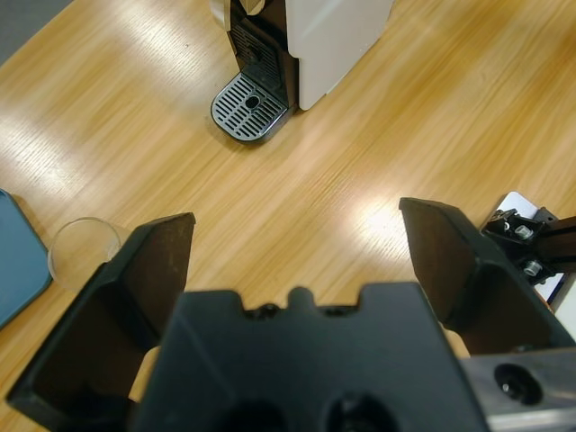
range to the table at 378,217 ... 34cm
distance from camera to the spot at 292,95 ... 33cm
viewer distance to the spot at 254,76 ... 34cm
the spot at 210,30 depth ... 39cm
